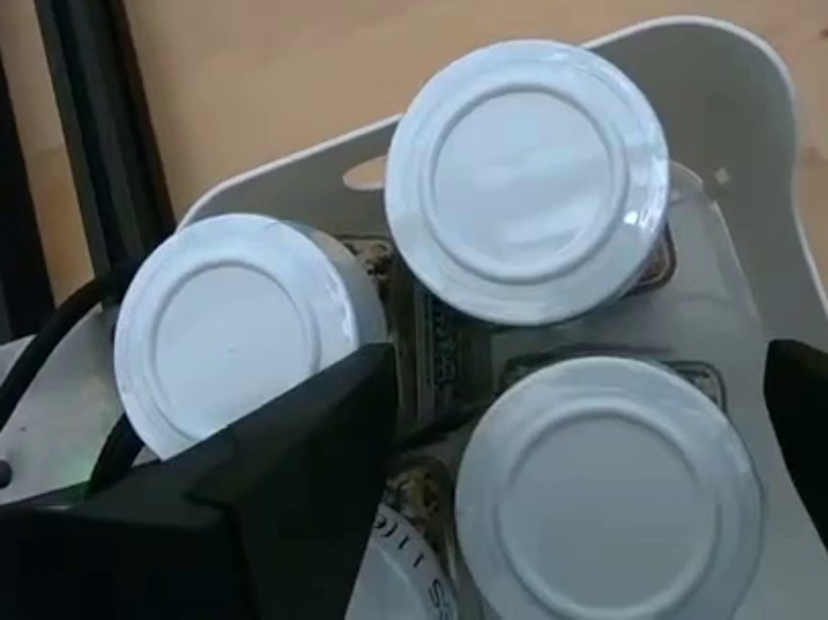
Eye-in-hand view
In a per-half count of items, which half's total, right or left, does the round cap at (x=245, y=315) add to? -> left
Reading the image line by line, starting at the top like a page of text, which of the white cap at (x=527, y=182) or the round cap at (x=245, y=315) comes later? -> the round cap
To touch the round cap at (x=245, y=315) and then the white cap at (x=527, y=182), should the gripper travel to the left or right? -> right
